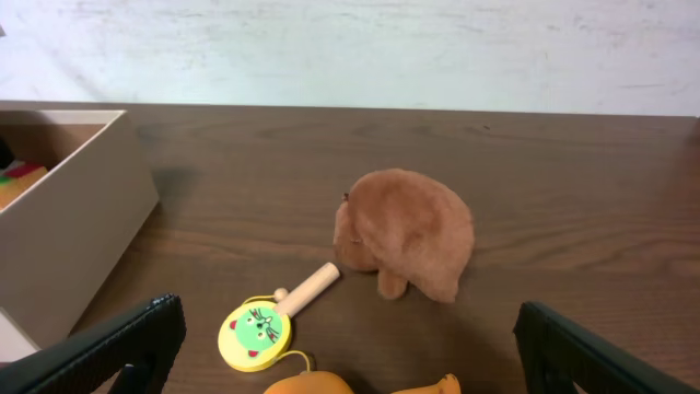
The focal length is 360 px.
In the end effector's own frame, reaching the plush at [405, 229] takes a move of 3.9 cm right, 5.2 cm down and 14.2 cm forward.
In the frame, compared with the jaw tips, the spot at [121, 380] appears lower.
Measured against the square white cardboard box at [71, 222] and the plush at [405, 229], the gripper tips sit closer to the plush.
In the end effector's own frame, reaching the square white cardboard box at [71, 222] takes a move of 19.7 cm left, 5.0 cm down and 14.6 cm forward.
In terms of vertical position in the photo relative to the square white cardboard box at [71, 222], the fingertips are further down.
